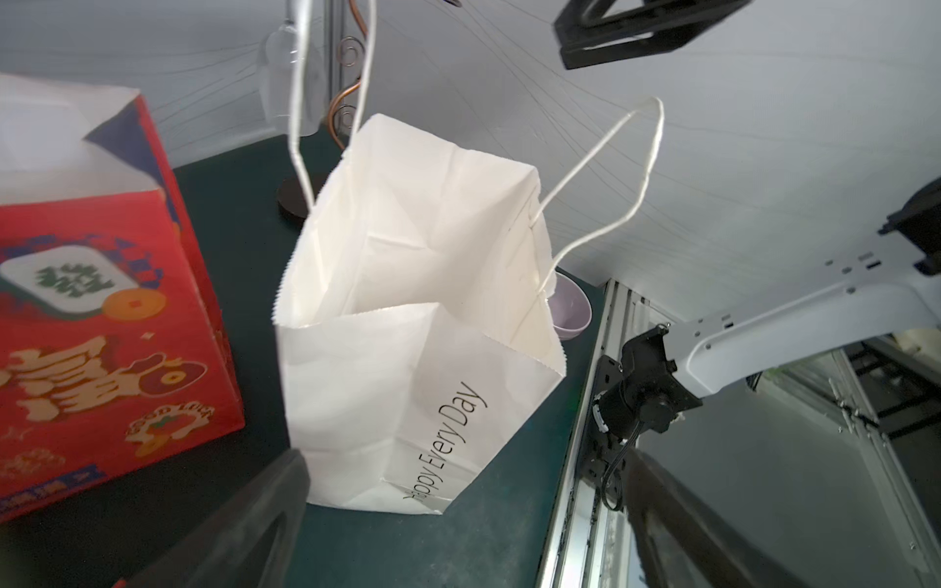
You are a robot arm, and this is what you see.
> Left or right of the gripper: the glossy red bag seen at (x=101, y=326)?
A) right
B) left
B
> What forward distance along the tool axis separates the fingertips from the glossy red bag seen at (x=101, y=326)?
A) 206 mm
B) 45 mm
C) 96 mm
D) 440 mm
C
